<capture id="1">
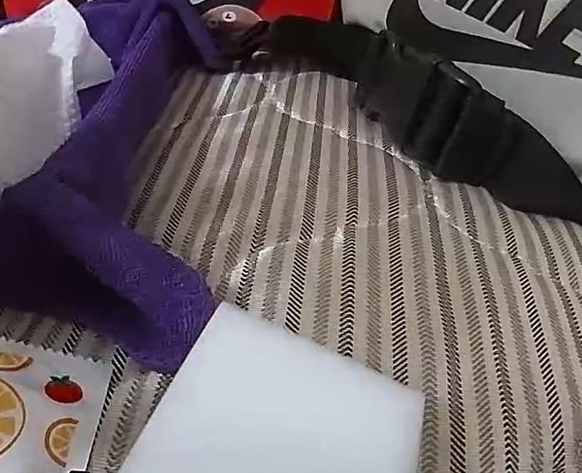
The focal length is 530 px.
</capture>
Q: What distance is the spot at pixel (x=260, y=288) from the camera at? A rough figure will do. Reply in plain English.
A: Looks like 17 centimetres.
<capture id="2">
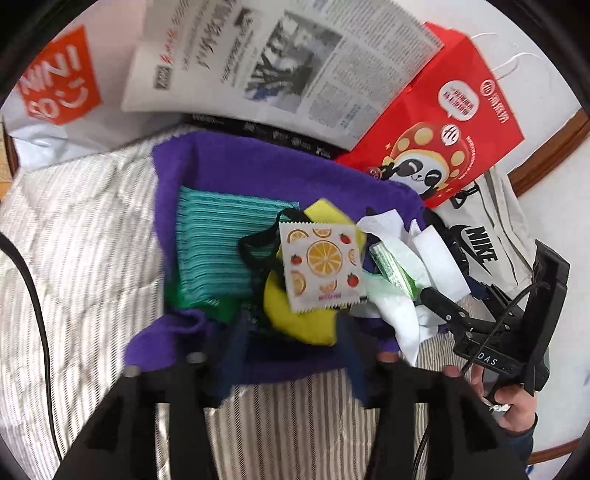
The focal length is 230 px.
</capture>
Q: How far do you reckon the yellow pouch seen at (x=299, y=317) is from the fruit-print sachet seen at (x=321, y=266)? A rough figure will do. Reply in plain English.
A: Just about 4 centimetres.
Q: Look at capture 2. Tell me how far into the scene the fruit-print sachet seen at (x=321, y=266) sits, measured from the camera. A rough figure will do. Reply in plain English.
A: That's 16 centimetres.
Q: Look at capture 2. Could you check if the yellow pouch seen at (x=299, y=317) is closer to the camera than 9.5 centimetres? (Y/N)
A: N
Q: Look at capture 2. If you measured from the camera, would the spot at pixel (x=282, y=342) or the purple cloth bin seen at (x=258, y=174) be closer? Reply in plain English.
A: The spot at pixel (x=282, y=342) is nearer.
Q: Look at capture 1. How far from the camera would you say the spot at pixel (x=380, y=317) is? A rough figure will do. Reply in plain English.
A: 16 centimetres or so.
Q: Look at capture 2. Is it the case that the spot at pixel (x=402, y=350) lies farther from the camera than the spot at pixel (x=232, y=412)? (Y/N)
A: Y
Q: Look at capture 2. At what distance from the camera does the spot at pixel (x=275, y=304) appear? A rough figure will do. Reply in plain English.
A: It's roughly 14 centimetres from the lens.
